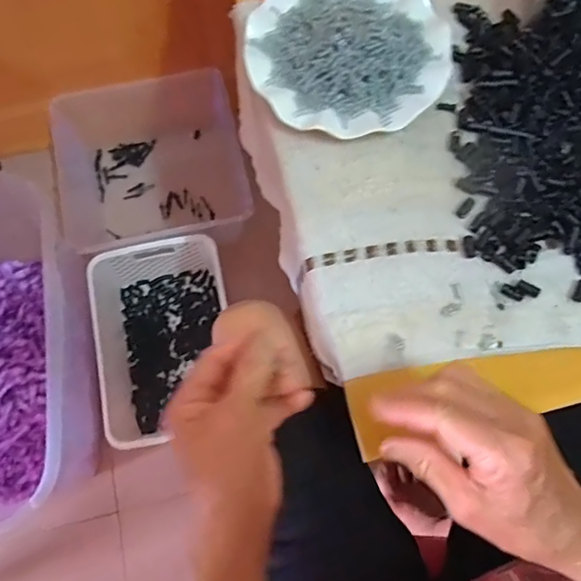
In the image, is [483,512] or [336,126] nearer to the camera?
[483,512]

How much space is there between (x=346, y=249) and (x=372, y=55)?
0.563 ft

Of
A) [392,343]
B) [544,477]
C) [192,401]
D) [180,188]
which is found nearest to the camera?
[544,477]

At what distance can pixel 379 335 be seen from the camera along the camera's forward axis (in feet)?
1.347

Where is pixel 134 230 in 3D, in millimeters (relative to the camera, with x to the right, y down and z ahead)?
(-293, -114, 972)

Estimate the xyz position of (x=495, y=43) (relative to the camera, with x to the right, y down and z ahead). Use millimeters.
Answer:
(191, -229, 468)

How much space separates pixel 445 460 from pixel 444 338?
0.395 feet

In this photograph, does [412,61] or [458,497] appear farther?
[412,61]

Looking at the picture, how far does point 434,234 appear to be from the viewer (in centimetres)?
43.3

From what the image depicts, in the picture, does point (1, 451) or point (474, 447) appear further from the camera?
point (1, 451)

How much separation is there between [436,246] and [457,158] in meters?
0.088

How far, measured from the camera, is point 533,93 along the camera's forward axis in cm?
43.7

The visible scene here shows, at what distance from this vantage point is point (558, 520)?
278mm

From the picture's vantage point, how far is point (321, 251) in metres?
0.429

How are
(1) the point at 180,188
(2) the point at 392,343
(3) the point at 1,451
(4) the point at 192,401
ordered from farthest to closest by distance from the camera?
(1) the point at 180,188, (3) the point at 1,451, (2) the point at 392,343, (4) the point at 192,401

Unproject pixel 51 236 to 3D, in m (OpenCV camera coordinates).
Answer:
(-0.320, -0.073, 0.693)

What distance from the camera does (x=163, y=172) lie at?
3.194 ft

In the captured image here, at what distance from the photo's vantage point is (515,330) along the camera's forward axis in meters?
0.408

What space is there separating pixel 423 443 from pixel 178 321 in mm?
656

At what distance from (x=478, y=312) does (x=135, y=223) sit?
728mm

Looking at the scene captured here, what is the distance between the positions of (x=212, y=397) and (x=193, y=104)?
767 millimetres

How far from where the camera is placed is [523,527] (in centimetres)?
28.0

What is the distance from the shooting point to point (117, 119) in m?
0.950
